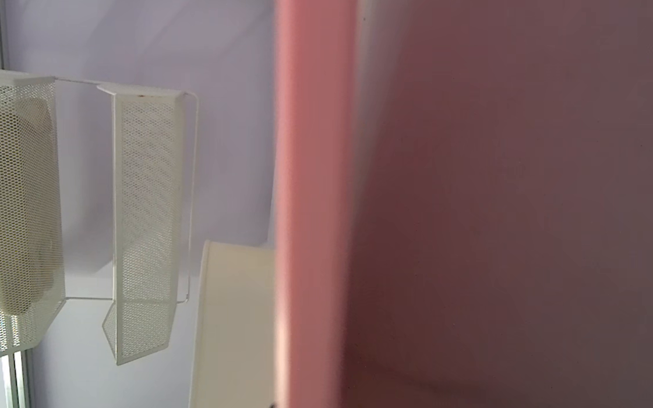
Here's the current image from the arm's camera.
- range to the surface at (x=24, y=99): 0.435 meters
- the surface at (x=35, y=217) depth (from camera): 0.476 meters
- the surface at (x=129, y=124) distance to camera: 0.420 meters
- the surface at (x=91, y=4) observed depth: 0.511 meters
